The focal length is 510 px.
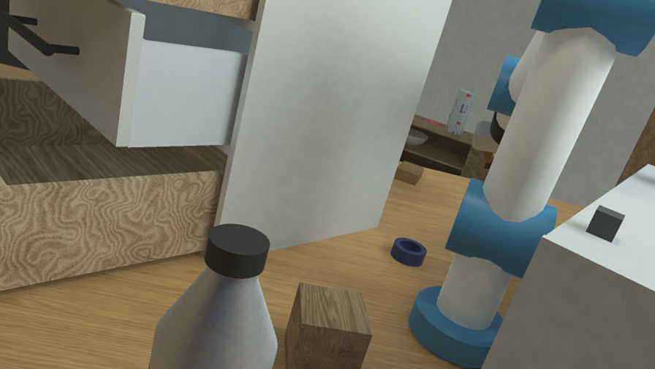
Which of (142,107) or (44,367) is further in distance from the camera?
(142,107)

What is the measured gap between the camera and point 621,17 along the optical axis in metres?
0.386

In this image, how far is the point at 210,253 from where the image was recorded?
23.9 centimetres

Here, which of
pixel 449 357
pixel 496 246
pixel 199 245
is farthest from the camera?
pixel 199 245

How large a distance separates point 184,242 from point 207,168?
0.618 feet

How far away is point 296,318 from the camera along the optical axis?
17.74 inches

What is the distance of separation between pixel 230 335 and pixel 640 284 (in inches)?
8.65

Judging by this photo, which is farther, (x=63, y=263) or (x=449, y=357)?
(x=449, y=357)

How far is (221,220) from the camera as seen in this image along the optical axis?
558 millimetres

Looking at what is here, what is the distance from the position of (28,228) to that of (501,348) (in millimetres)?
388

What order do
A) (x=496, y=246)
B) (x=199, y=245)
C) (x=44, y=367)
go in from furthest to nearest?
1. (x=199, y=245)
2. (x=496, y=246)
3. (x=44, y=367)

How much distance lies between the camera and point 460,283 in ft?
1.711

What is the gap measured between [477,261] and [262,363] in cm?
31.3

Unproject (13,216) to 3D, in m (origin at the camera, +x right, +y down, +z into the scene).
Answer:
(-0.259, 0.026, 0.418)

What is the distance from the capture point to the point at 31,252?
0.442 metres

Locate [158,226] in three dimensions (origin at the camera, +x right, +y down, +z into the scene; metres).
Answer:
(-0.175, 0.043, 0.524)

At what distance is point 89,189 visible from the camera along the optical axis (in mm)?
454

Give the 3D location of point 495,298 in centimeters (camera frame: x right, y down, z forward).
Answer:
(17.2, 11.6, 51.8)

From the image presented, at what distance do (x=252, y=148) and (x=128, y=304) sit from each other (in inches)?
7.79

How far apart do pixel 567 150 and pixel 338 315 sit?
0.828ft

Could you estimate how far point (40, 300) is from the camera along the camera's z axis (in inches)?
17.83

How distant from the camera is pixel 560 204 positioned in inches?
46.92

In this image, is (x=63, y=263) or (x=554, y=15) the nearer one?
(x=554, y=15)
